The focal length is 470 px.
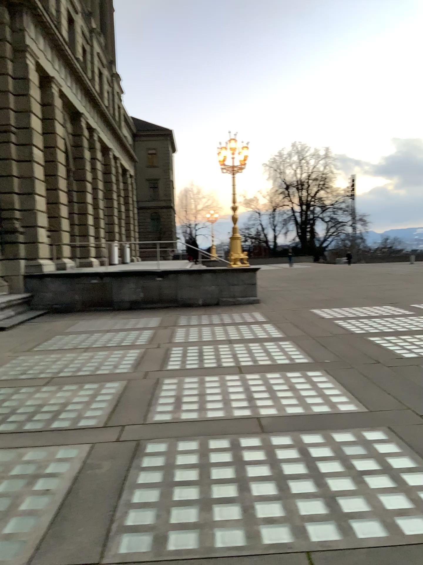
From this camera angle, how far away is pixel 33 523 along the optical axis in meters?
2.92

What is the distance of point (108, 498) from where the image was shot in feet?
10.4

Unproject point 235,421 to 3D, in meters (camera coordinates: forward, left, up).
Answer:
(4.50, -0.24, -1.38)

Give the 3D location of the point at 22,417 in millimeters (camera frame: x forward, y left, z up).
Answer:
(4906, 1964, -1464)

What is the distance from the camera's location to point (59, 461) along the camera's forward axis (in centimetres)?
379

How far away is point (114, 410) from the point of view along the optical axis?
4.93m

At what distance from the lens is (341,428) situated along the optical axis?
421cm

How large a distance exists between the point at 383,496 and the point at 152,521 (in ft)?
4.91

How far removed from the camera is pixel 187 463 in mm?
3633

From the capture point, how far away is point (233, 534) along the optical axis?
2711mm

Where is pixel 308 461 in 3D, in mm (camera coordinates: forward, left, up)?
(3598, -747, -1410)

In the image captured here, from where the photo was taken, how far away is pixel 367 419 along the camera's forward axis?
4.38m

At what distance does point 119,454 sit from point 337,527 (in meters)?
1.87

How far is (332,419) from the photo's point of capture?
4.42 meters
